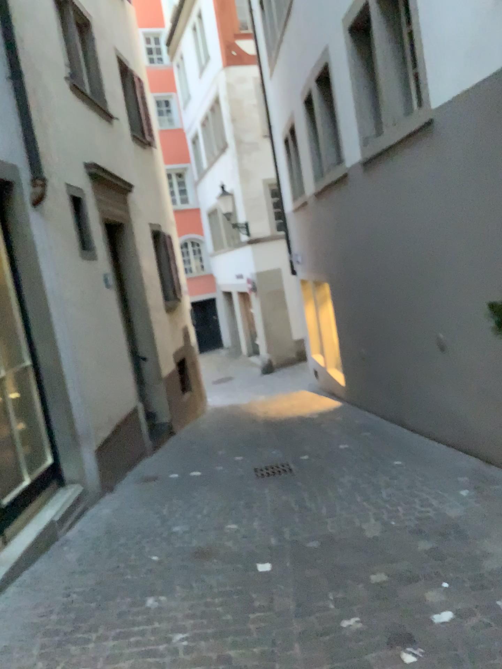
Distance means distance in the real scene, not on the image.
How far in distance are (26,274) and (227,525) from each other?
2.60m

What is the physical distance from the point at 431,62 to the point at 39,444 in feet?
14.2

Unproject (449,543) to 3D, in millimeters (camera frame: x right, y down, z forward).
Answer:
(1117, 1210, 3143)

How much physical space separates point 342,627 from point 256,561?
941 millimetres

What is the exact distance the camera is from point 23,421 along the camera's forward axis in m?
4.42

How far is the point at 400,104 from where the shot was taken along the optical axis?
483cm

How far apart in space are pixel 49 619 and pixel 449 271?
144 inches

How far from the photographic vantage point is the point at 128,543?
3.94m

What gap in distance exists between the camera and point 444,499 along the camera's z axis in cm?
385

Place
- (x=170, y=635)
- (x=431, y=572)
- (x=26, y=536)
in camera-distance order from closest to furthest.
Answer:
(x=170, y=635) < (x=431, y=572) < (x=26, y=536)

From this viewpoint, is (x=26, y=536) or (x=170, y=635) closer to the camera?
(x=170, y=635)

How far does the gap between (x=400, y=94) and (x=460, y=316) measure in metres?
1.97

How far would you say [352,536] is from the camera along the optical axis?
3.51 metres

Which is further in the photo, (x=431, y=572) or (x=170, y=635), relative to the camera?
(x=431, y=572)

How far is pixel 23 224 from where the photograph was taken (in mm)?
4621

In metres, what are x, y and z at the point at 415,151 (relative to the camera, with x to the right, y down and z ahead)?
(1.39, -1.47, 4.71)

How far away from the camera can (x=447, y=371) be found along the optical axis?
4.87 metres

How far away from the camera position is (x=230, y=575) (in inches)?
127

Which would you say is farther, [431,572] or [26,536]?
[26,536]

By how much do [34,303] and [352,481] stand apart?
3.04 meters

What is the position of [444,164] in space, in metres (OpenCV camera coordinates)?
(1.49, -1.24, 4.30)

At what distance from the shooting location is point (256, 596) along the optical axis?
9.61ft

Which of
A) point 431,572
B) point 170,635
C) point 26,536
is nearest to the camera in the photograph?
point 170,635
